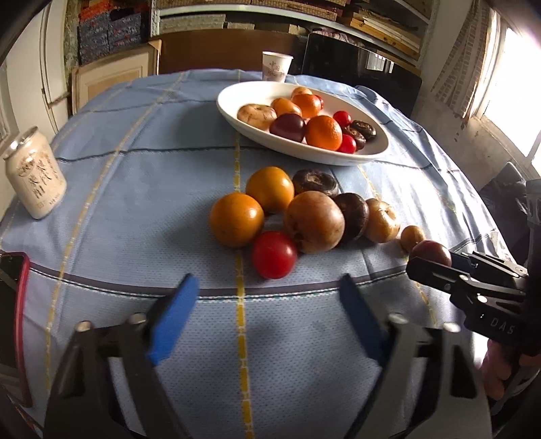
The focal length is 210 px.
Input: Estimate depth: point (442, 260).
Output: 0.114 metres
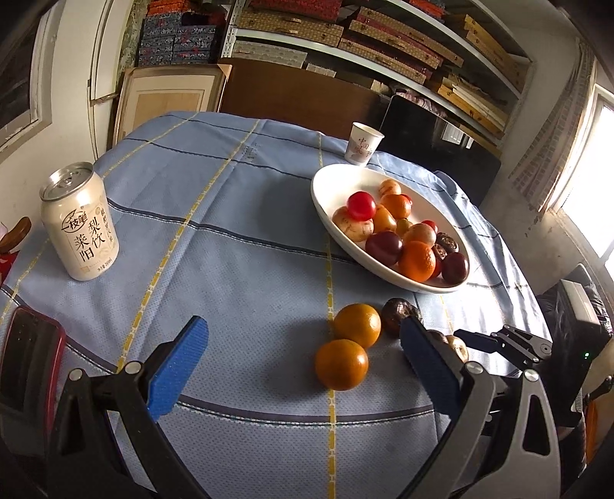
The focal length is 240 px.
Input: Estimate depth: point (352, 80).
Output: 1.045 metres
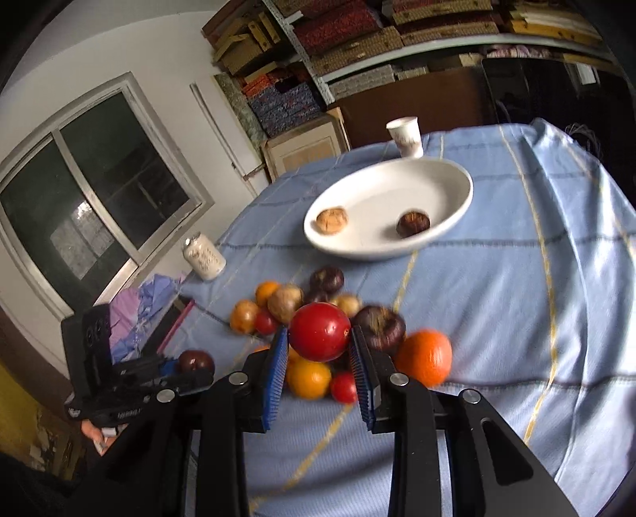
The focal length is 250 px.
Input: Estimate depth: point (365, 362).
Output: 0.089 metres
